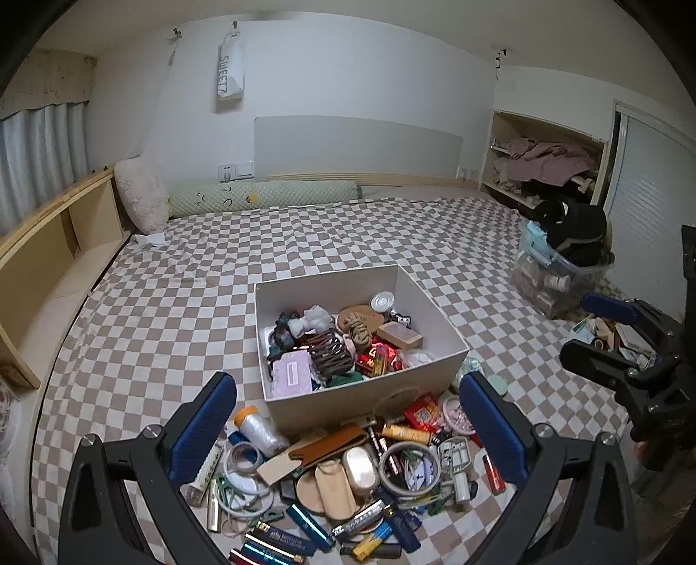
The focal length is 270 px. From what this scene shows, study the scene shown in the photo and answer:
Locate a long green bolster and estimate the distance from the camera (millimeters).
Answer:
(265, 197), 1077 millimeters

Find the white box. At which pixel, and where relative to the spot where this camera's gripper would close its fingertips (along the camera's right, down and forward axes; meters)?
[382,392], offset (0.053, 0.099, 0.228)

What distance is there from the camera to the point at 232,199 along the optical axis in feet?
3.38

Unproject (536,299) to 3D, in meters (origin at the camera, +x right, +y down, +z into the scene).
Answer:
(0.577, 0.006, 0.658)

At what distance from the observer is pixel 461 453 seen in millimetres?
314

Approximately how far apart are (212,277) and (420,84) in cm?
135.4

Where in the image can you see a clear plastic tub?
(552, 279)

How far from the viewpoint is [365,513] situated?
0.862 ft

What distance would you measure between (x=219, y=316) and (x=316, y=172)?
3.079ft

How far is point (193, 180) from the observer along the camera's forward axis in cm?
102.8

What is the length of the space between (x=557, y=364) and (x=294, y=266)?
2.448 ft

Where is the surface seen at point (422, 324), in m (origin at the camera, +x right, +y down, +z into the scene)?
(0.152, 0.052, 0.511)

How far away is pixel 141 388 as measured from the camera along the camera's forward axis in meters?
0.37

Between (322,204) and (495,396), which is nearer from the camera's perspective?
(495,396)

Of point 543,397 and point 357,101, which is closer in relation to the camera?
point 543,397

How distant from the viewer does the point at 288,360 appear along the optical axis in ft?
1.52

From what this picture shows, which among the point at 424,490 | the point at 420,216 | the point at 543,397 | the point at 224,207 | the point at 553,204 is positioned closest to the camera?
the point at 424,490

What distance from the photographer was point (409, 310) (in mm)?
553

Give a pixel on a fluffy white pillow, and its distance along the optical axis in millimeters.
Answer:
(142, 199), 725 millimeters

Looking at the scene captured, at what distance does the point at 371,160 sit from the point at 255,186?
60.6cm

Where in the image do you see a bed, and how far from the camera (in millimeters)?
[183,279], 646 millimeters

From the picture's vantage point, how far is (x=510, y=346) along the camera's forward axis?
0.53 metres
